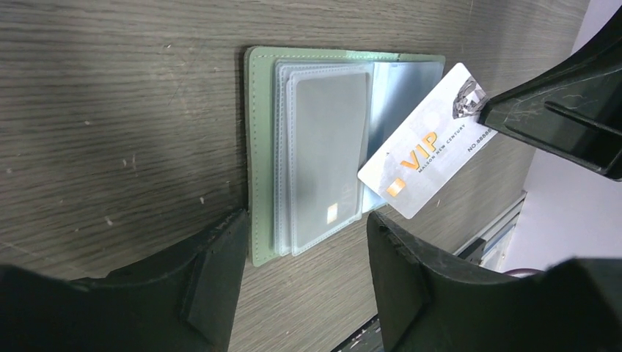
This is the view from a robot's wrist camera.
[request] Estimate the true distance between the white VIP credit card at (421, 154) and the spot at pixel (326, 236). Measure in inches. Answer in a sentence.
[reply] The spot at pixel (326, 236) lies at a distance from the white VIP credit card at (421, 154) of about 3.0 in.
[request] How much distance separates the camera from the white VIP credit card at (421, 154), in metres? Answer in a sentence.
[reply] The camera sees the white VIP credit card at (421, 154) at a depth of 0.190 m.
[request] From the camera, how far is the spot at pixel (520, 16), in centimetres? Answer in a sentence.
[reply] Along the camera's viewing axis, the spot at pixel (520, 16) is 30.0 cm out.
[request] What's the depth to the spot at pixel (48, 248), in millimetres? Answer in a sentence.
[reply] From the lens, the spot at pixel (48, 248) is about 101 mm away.
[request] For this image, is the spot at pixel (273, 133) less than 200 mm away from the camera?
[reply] yes
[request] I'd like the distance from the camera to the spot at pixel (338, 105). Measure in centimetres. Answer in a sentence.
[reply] The spot at pixel (338, 105) sits 16.1 cm from the camera.
